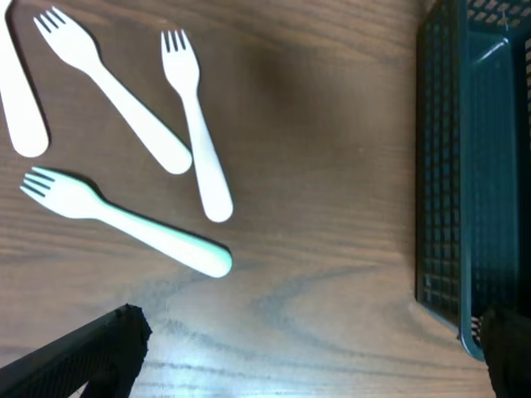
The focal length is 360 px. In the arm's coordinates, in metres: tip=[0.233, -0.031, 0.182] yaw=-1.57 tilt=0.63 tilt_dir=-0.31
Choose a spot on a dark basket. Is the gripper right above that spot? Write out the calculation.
Dark basket: at (520, 215)
Where the gripper would land: (254, 275)
Offset right in the image: about 0.237 m
Offset up in the image: about 0.055 m
Image right, in the arm's axes = (cos(yaw), sin(yaw)) = (cos(-1.57), sin(-1.57)) = (0.001, -1.000)
Image up, in the arm's axes = (-sin(yaw), cos(yaw)) = (1.000, 0.001)
Move = offset right * image right + offset up * image up = 0.237 * (0.001, -1.000) + 0.055 * (1.000, 0.001) = (0.055, -0.237) m
Target = tip + move = (0.233, -0.031) + (0.055, -0.237) = (0.288, -0.268) m
Distance to move = sqrt(0.055^2 + (-0.237)^2) = 0.243 m
Lined up (within 0.02 m)? 0.243 >= 0.02, so no
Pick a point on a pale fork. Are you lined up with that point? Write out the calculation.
Pale fork: at (180, 65)
Where the gripper would land: (254, 275)
Offset right in the image: about -0.065 m
Offset up in the image: about 0.163 m
Image right, in the arm's axes = (cos(yaw), sin(yaw)) = (cos(-1.57), sin(-1.57)) = (0.001, -1.000)
Image up, in the arm's axes = (-sin(yaw), cos(yaw)) = (1.000, 0.001)
Move = offset right * image right + offset up * image up = -0.065 * (0.001, -1.000) + 0.163 * (1.000, 0.001) = (0.163, 0.065) m
Target = tip + move = (0.233, -0.031) + (0.163, 0.065) = (0.396, 0.034) m
Distance to move = sqrt(0.163^2 + 0.065^2) = 0.175 m
Lined up (within 0.02 m)? 0.175 >= 0.02, so no
